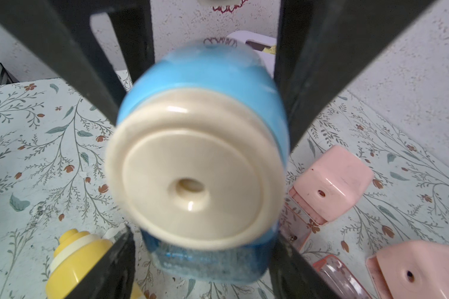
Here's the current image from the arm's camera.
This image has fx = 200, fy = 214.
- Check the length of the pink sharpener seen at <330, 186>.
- 9.0 cm.
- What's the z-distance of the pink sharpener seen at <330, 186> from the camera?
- The camera is 21.2 cm from the pink sharpener seen at <330, 186>.
